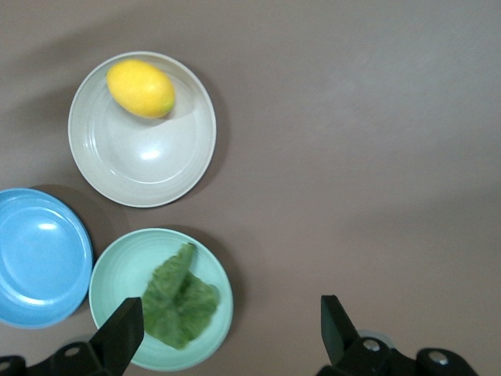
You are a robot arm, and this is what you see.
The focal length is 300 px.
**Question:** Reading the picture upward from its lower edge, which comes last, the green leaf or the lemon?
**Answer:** The lemon

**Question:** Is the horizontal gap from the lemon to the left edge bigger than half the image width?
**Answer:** No

